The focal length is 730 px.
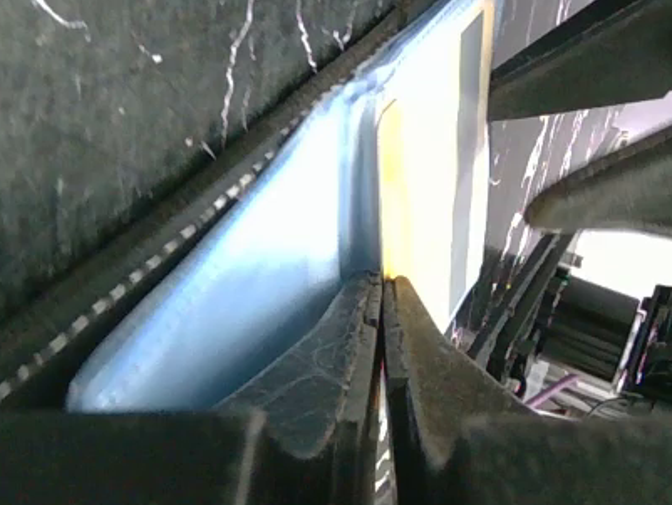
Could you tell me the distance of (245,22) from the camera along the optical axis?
0.10 m

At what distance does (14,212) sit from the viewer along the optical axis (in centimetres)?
7.3

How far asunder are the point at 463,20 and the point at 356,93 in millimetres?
45

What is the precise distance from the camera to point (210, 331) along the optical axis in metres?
0.10

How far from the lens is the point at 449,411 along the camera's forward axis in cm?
7.8

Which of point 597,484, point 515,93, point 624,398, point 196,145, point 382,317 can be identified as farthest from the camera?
point 624,398

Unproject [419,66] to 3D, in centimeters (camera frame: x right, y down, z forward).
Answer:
(1.7, -3.7, 14.1)

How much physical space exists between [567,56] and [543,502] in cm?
15.4

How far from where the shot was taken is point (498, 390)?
84 mm

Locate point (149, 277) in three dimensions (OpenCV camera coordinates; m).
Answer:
(-0.022, 0.003, 0.090)

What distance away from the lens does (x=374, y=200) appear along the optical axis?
0.14 meters

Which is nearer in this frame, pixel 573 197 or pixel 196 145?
pixel 196 145

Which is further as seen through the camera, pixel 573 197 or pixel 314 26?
pixel 573 197

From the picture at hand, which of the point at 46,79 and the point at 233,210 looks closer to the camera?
the point at 46,79

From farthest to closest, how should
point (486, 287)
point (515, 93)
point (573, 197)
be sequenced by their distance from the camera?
point (486, 287) > point (515, 93) > point (573, 197)

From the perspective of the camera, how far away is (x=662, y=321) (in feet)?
1.47

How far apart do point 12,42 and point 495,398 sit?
0.201ft

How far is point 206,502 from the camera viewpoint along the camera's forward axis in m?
0.03

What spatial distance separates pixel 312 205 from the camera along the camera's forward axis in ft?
0.40

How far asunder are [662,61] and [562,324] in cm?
31.4

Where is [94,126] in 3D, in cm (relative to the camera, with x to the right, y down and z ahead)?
(-2.5, -1.3, 7.8)
